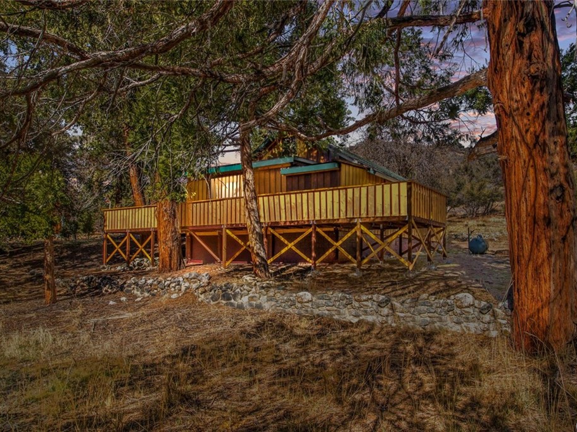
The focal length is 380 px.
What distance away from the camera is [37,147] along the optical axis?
7.40m

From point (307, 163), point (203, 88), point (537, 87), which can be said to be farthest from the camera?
point (307, 163)

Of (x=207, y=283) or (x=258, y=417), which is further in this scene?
(x=207, y=283)

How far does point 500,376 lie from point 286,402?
2.83 metres

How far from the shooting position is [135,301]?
12666 mm

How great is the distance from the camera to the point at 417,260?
48.4ft

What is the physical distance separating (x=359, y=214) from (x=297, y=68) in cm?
763

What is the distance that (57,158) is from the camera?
9212 mm

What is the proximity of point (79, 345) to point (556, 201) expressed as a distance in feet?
28.6

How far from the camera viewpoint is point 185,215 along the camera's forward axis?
17635 millimetres

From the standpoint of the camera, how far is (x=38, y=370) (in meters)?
6.31

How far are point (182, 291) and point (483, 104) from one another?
1034 centimetres

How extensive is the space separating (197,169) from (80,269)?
55.4ft

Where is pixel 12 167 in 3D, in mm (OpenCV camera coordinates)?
(-3019, -528, 4241)

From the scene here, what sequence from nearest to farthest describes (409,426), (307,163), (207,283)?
(409,426)
(207,283)
(307,163)

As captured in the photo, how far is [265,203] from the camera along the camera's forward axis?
15.0 m

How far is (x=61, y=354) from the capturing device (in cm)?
723

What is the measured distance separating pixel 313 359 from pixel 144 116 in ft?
21.1

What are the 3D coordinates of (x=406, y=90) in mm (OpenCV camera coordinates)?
(2547, -2709, 8017)

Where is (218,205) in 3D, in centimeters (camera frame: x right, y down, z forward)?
(-302, -44, 1630)

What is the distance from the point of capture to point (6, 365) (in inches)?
269

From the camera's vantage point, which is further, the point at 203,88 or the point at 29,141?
the point at 203,88

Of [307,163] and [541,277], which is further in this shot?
[307,163]
